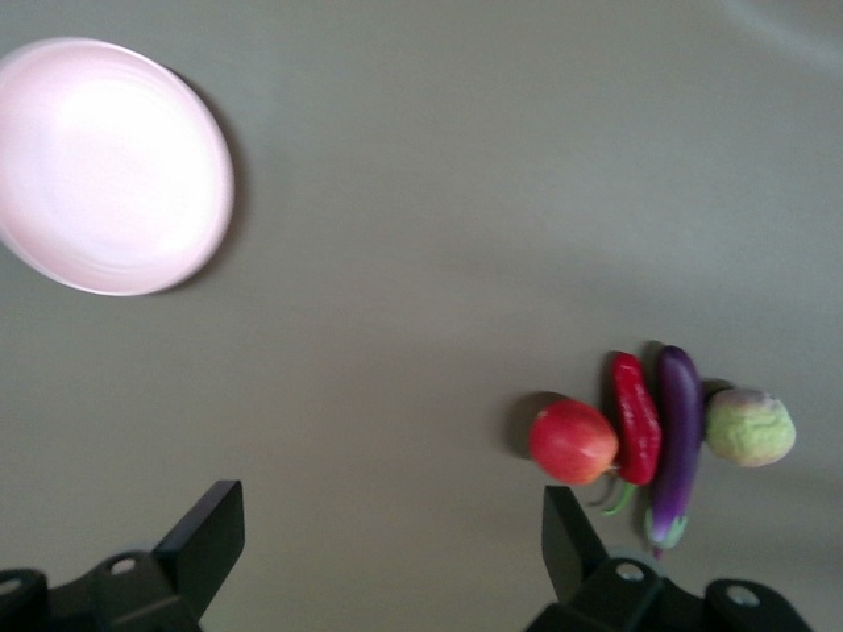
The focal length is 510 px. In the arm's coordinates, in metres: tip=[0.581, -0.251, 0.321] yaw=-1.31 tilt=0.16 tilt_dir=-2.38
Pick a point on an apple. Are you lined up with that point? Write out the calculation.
Apple: at (574, 441)
Where the gripper would land: (387, 311)
Offset right in the image ≈ 0.161 m
Offset up in the image ≈ -0.112 m
Image right, in the arm's axes = (cos(yaw), sin(yaw)) = (cos(-1.31), sin(-1.31)) = (0.258, -0.966)
Image up, in the arm's axes = (-sin(yaw), cos(yaw)) = (0.966, 0.258)
Move = offset right × image right + offset up × image up = 0.161 × (0.258, -0.966) + (-0.112) × (0.966, 0.258) = (-0.067, -0.184) m
New position = tip + move = (0.581, -0.251) + (-0.067, -0.184) = (0.514, -0.435) m
Distance to move = √((-0.067)² + (-0.184)²) = 0.196 m
Lined up (within 0.02 m)? 0.196 ≥ 0.02, so no
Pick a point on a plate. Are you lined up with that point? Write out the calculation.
Plate: at (119, 181)
Where the gripper would land: (387, 311)
Offset right in the image ≈ -0.220 m
Offset up in the image ≈ 0.123 m
Image right, in the arm's axes = (cos(yaw), sin(yaw)) = (cos(-1.31), sin(-1.31)) = (0.258, -0.966)
Image up, in the arm's axes = (-sin(yaw), cos(yaw)) = (0.966, 0.258)
Move = offset right × image right + offset up × image up = -0.220 × (0.258, -0.966) + 0.123 × (0.966, 0.258) = (0.062, 0.244) m
New position = tip + move = (0.581, -0.251) + (0.062, 0.244) = (0.643, -0.007) m
Distance to move = √(0.062² + 0.244²) = 0.252 m
Lined up (within 0.02 m)? 0.252 ≥ 0.02, so no
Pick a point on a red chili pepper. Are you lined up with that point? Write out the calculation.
Red chili pepper: at (636, 408)
Where the gripper would land: (387, 311)
Offset right in the image ≈ 0.230 m
Offset up in the image ≈ -0.095 m
Image right, in the arm's axes = (cos(yaw), sin(yaw)) = (cos(-1.31), sin(-1.31)) = (0.258, -0.966)
Image up, in the arm's axes = (-sin(yaw), cos(yaw)) = (0.966, 0.258)
Move = offset right × image right + offset up × image up = 0.230 × (0.258, -0.966) + (-0.095) × (0.966, 0.258) = (-0.032, -0.247) m
New position = tip + move = (0.581, -0.251) + (-0.032, -0.247) = (0.549, -0.498) m
Distance to move = √((-0.032)² + (-0.247)²) = 0.249 m
Lined up (within 0.02 m)? 0.249 ≥ 0.02, so no
